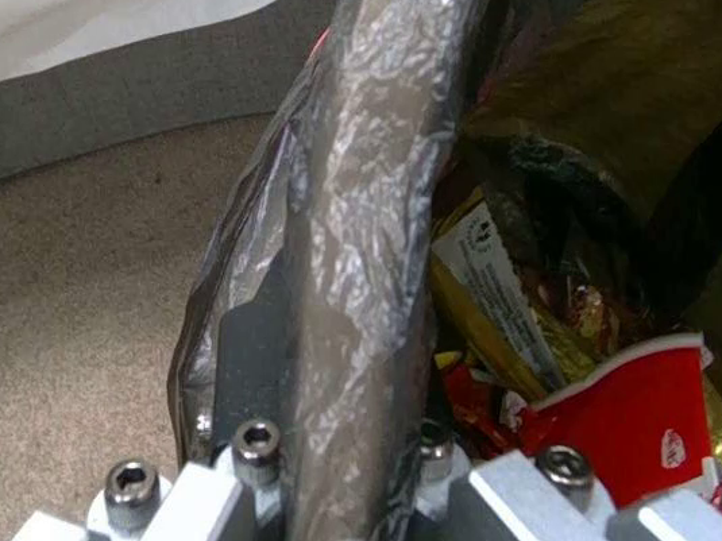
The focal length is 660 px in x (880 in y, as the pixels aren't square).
What's nearer the camera in this picture, the spot at pixel (68, 370) or the spot at pixel (182, 139)? Format: JSON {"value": "spot at pixel (68, 370)"}
How far apart, point to point, are the spot at pixel (76, 271) and the spot at pixel (107, 126)? Give it in centimeters. Format: JSON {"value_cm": 12.2}
Please verify whether the lens is less than 110 centimeters from the spot at pixel (186, 49). Format: JSON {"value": true}
Guess how far the spot at pixel (107, 126) is from the lens. Give it in centimeters. Format: JSON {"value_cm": 63.5}
So how far away from us is the spot at pixel (76, 271) in this picture? Give it in centimeters. Format: JSON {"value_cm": 58.6}
